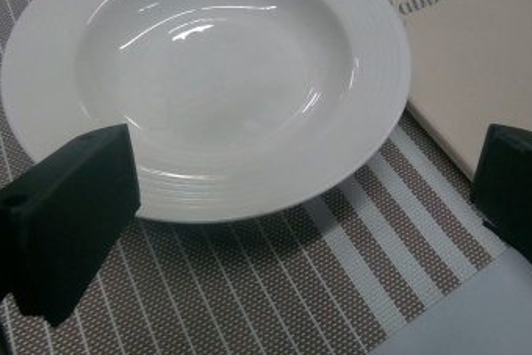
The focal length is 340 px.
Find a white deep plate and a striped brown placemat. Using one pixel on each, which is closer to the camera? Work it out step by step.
White deep plate: pixel (248, 69), depth ≈ 21.1 cm
Striped brown placemat: pixel (304, 280), depth ≈ 15.9 cm
Compare the depths: 15.9 < 21.1
Closer: striped brown placemat
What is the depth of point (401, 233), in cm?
17.3
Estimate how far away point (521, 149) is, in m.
0.073
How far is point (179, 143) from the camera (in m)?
0.184
